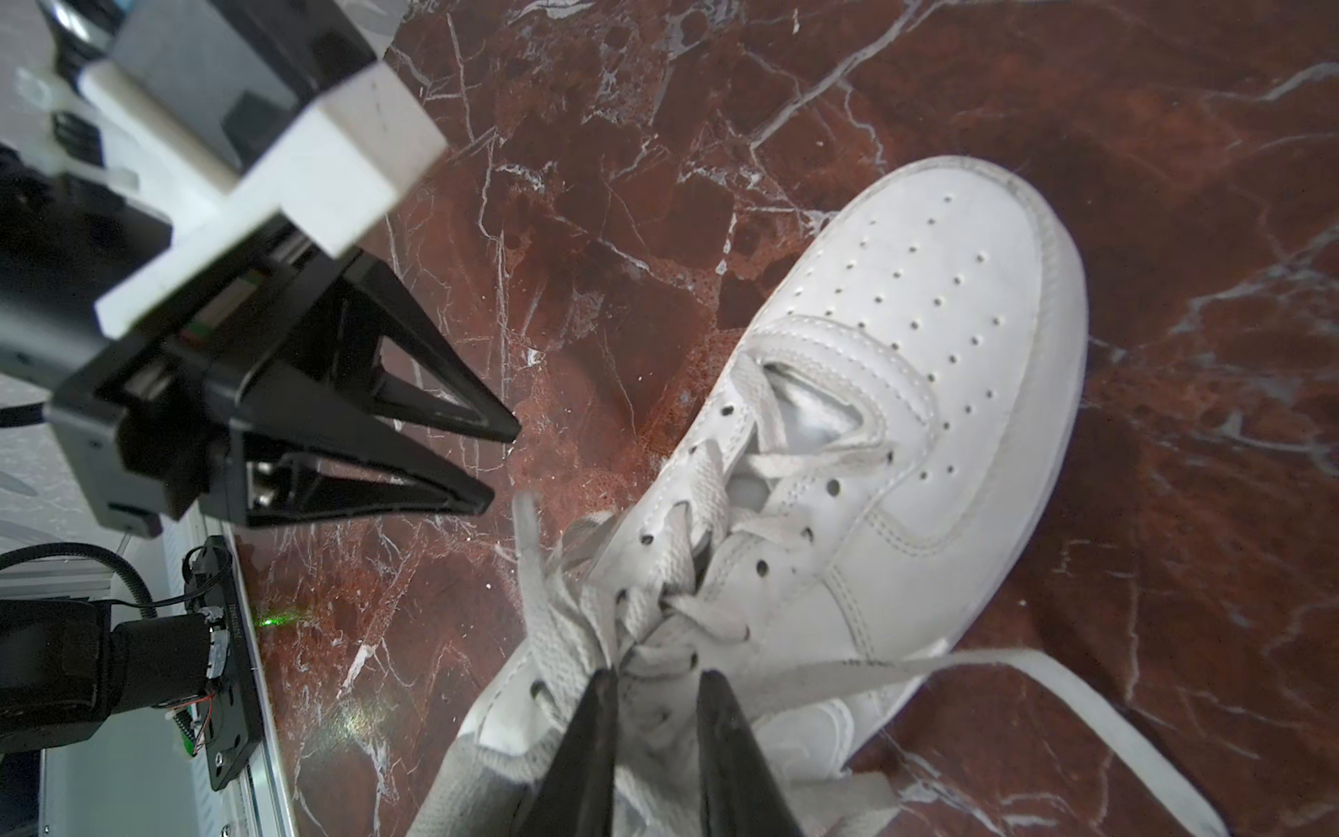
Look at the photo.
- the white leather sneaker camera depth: 11.5 centimetres
